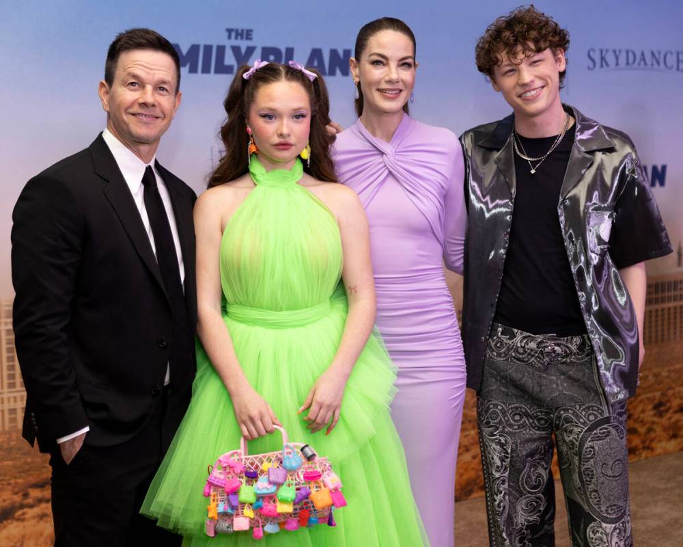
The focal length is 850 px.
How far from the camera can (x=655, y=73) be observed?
4570mm

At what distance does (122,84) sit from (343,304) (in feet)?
2.72

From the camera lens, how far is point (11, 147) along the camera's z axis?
3.22m

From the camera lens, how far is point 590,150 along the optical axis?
2.52m

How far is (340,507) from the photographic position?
2.14 m

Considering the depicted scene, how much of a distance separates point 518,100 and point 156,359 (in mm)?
1297

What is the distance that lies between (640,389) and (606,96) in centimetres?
166

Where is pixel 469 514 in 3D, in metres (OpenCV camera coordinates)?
(0.63, 1.19, 4.22)

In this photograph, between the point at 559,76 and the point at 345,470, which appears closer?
the point at 345,470

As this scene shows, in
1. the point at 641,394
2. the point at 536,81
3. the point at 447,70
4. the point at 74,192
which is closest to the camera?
the point at 74,192

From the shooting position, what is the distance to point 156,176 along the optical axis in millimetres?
2268

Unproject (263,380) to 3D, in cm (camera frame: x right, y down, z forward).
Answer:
(-20, 28, 221)

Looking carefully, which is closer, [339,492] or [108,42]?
[339,492]

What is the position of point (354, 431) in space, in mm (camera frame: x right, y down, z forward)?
(33, 411, 2219)

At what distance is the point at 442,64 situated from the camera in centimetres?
401

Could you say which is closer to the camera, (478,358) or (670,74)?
(478,358)

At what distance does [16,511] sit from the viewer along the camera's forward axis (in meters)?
3.50

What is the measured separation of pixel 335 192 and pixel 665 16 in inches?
121

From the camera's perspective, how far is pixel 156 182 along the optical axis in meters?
2.22

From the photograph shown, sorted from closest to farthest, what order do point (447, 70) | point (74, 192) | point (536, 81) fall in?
point (74, 192), point (536, 81), point (447, 70)

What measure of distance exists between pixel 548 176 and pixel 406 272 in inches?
20.2

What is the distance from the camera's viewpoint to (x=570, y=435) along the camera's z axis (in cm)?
255

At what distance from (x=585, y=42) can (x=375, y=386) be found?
2797 mm
